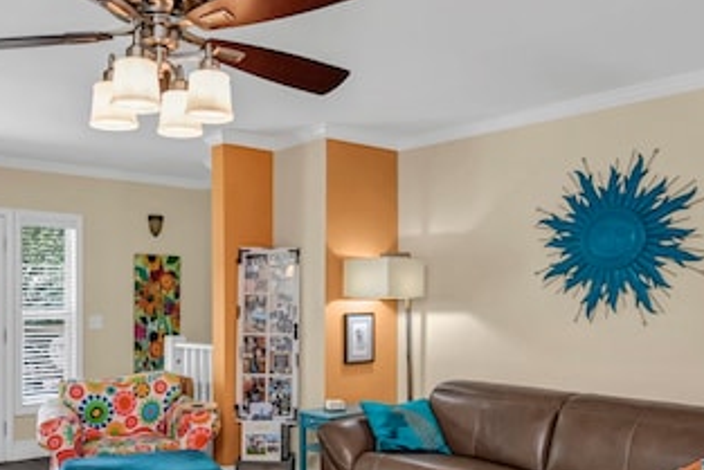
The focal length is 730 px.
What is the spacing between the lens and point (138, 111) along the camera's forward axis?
213 cm

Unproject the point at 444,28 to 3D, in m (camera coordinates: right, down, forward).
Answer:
(0.38, -0.87, 3.34)

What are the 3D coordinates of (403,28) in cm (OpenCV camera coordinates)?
(20, -88, 332)

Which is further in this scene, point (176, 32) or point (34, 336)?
point (34, 336)

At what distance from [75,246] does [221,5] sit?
4510mm

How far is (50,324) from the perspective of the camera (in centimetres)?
583

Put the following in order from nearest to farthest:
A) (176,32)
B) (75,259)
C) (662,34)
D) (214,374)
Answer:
(176,32) < (662,34) < (214,374) < (75,259)

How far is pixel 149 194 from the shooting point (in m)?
6.52

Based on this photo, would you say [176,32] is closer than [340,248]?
Yes

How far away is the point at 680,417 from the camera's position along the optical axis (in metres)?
3.72

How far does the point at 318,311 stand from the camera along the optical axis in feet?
16.3

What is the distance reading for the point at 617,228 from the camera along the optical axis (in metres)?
4.35

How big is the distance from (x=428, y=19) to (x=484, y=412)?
7.40ft

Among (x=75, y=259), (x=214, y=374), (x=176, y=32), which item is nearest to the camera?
(x=176, y=32)

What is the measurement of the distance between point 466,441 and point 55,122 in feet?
10.7

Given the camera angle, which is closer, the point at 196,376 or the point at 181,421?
the point at 181,421

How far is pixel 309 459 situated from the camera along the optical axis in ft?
16.3

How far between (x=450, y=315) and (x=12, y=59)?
3.14 m

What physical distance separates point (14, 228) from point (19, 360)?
3.53 feet

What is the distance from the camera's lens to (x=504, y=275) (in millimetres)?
4826

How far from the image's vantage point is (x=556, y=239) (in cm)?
459

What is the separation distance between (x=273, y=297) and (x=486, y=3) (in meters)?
2.61

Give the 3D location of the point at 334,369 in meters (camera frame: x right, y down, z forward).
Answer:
(-0.13, 0.93, 4.96)
